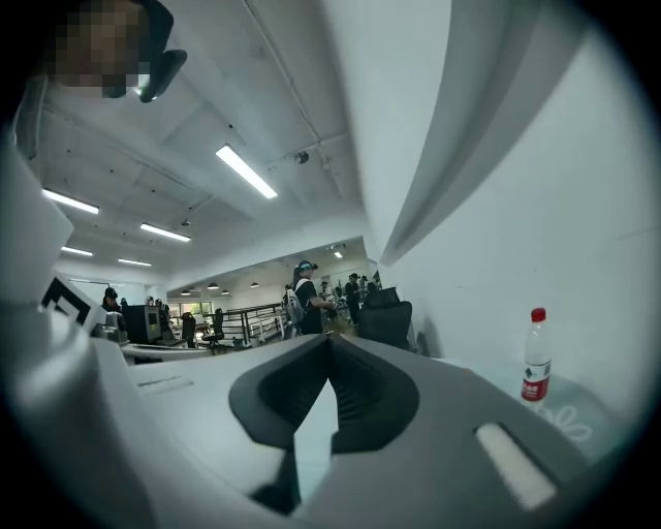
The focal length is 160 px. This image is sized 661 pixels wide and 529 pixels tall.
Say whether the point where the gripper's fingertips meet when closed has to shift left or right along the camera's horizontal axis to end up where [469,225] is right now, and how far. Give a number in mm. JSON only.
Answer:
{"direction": "right", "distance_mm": 562}

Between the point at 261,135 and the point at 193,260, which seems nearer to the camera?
the point at 261,135

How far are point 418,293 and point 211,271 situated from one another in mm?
5303

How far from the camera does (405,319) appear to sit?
111.1 cm

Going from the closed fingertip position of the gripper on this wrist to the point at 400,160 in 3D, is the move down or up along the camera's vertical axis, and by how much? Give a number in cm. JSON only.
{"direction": "up", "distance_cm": 53.1}

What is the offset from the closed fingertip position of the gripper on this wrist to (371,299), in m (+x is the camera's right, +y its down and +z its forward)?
(0.375, 0.300, 1.300)

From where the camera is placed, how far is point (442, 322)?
922mm

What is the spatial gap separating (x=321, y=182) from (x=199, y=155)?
219.1 centimetres

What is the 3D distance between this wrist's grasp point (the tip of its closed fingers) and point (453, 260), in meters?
0.857

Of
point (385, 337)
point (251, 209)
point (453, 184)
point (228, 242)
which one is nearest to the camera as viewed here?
point (453, 184)

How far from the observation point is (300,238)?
3556mm

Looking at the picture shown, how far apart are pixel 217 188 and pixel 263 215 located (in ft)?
4.645

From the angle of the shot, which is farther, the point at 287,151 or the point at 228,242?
the point at 228,242

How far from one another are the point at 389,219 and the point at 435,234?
434mm

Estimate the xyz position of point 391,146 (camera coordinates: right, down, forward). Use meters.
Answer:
(0.307, -0.586, 0.664)

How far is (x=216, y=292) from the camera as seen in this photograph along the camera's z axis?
16.939 feet

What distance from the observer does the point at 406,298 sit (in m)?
1.907

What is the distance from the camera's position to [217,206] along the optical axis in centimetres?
322.7

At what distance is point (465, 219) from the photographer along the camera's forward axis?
52.0cm

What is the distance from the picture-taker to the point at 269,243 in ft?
12.246

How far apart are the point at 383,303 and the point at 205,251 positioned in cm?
547.5

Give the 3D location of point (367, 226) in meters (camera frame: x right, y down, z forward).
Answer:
(0.748, -0.723, 3.208)

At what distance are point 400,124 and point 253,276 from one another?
5477 millimetres

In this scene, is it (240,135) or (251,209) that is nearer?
(240,135)

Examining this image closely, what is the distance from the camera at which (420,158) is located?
17.97 inches

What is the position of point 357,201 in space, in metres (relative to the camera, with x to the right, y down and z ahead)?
(0.583, -1.313, 3.325)

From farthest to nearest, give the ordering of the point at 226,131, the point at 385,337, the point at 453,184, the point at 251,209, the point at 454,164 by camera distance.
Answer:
the point at 251,209 > the point at 226,131 > the point at 385,337 > the point at 453,184 > the point at 454,164
